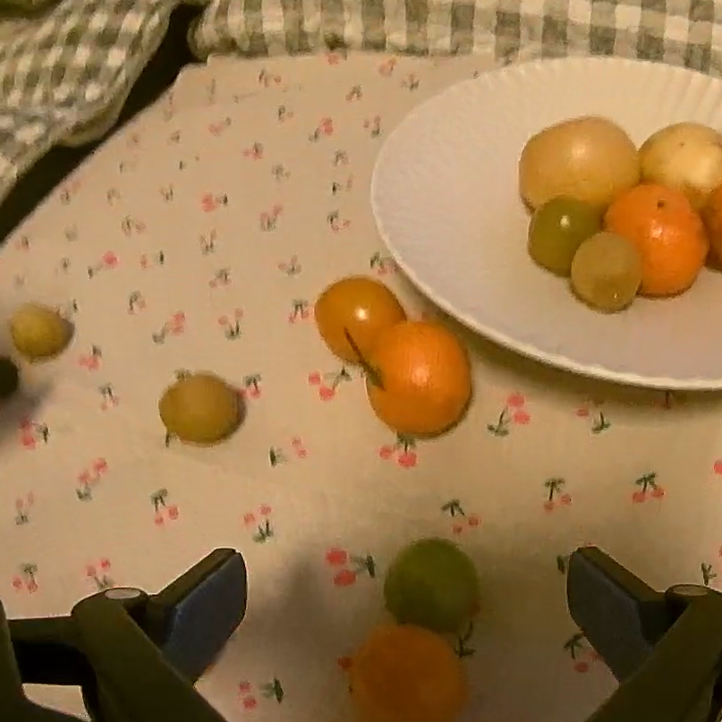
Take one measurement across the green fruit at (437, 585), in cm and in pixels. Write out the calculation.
Physical size ~ 2.7 cm
Edge pixels: (386, 572), (480, 596)
Size in pixels = sqrt((480 - 386)**2 + (596 - 572)**2) = 97 px
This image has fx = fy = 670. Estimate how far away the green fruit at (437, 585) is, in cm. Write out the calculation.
Distance from the camera = focal length * physical size / size in pixels = 670 * 2.7 / 97 = 18.6 cm
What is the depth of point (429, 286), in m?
0.211
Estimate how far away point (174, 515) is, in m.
0.222
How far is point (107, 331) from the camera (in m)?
0.281
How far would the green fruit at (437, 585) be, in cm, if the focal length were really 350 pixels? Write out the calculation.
Distance from the camera = focal length * physical size / size in pixels = 350 * 2.7 / 97 = 9.7 cm
